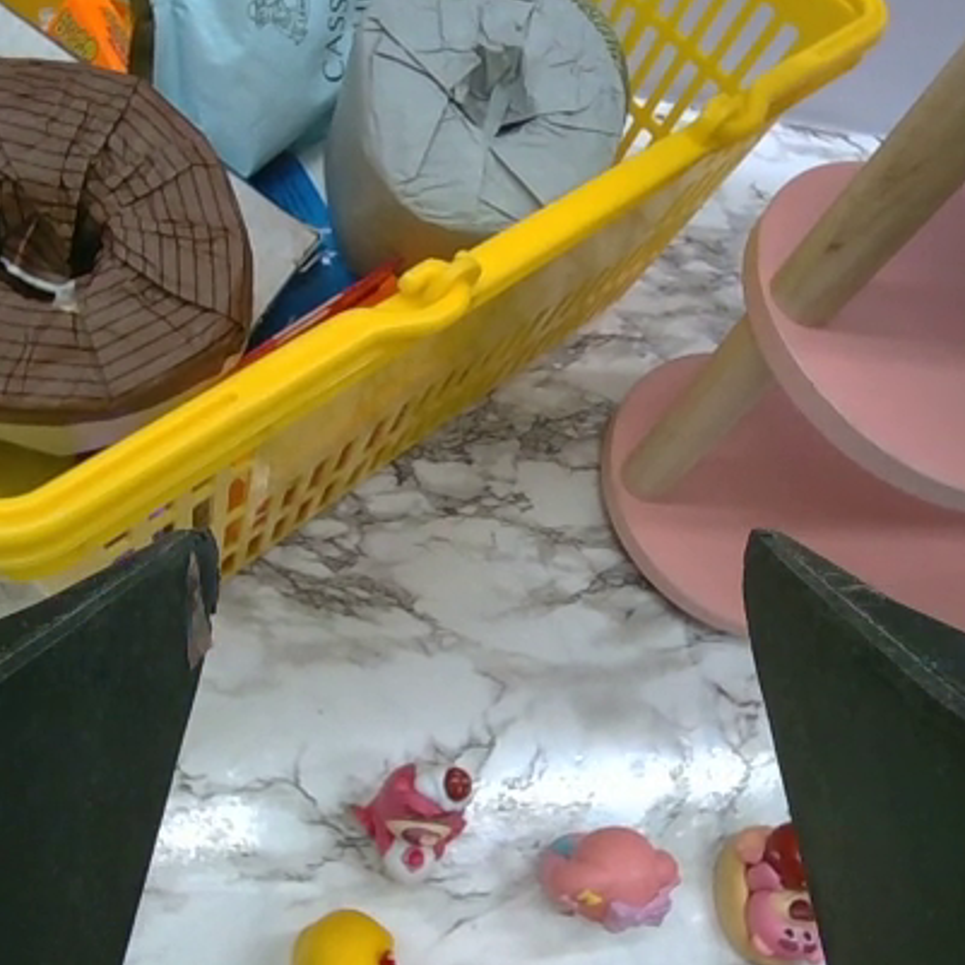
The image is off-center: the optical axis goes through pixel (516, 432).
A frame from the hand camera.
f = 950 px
(1) What is the position of the pink toy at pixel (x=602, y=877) expressed in the camera frame? Axes: x right, y down, z forward. Answer in centimeters.
Solution: 3.6, 18.6, 39.2
